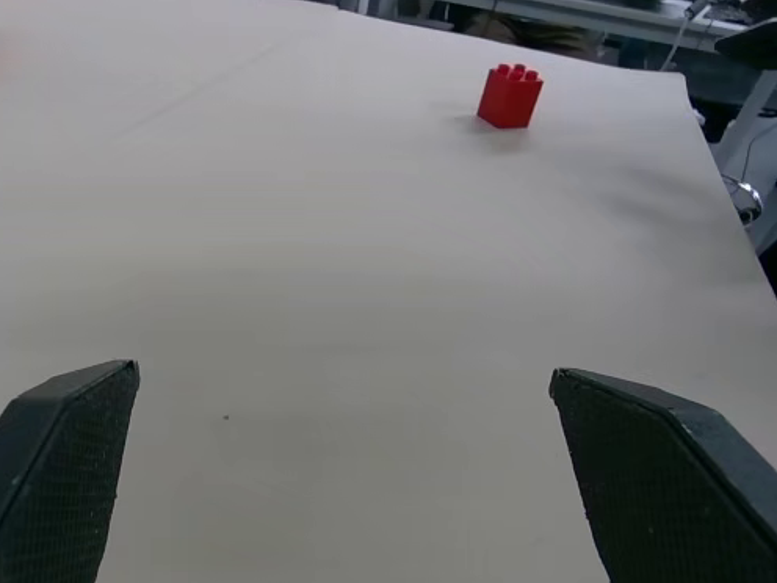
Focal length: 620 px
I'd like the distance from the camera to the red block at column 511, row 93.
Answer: The red block at column 511, row 93 is at a depth of 47.5 centimeters.
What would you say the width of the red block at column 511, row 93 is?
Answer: Side to side, the width of the red block at column 511, row 93 is about 4.2 centimeters.
